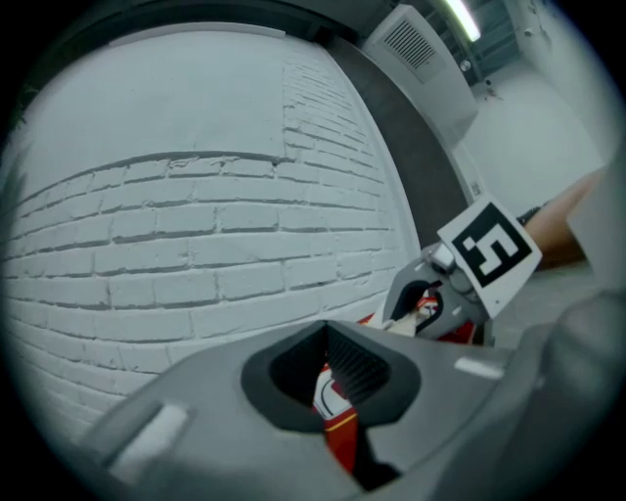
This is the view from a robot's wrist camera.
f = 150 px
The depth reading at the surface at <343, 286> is 34.7 centimeters.
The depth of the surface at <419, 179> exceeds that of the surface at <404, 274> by 27.8 centimeters.
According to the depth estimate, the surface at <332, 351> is 9.5 centimeters from the camera.
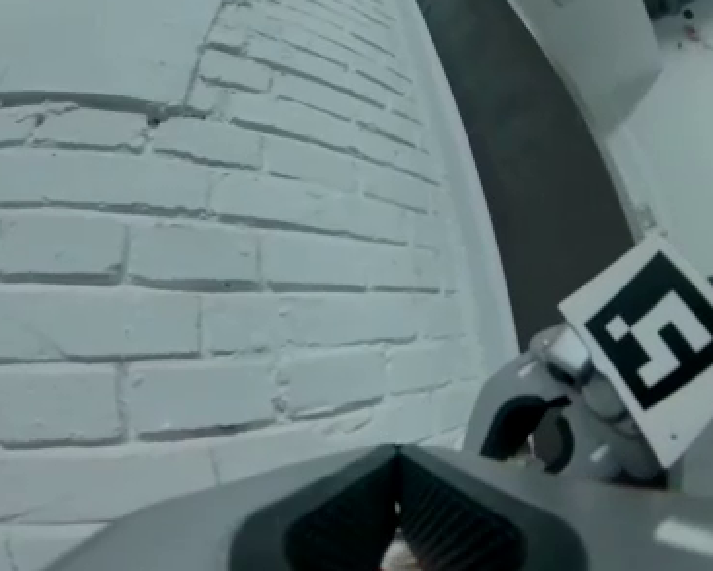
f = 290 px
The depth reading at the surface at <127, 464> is 17.4 centimeters.
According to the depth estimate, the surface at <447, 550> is 6.4 centimeters from the camera.
